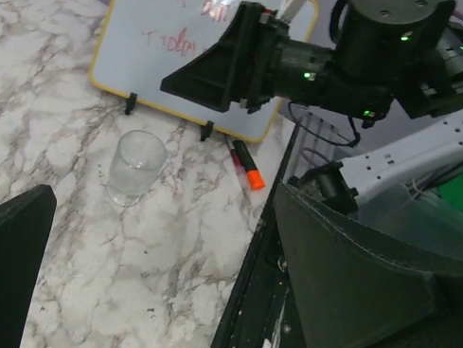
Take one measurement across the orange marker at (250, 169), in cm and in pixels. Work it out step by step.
Physical span ≈ 10.2 cm
Edges: (238, 140), (259, 188)
Span in the image = √((259 − 238)² + (188 − 140)²) = 52 px
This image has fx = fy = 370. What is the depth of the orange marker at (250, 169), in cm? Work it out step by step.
Distance = focal length × physical span / span in the image = 370 × 10.2 / 52 = 72.6 cm
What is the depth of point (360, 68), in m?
0.29
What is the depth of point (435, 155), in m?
0.49
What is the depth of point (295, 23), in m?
0.66
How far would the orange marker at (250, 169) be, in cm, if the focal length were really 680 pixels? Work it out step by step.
Distance = focal length × physical span / span in the image = 680 × 10.2 / 52 = 133.4 cm
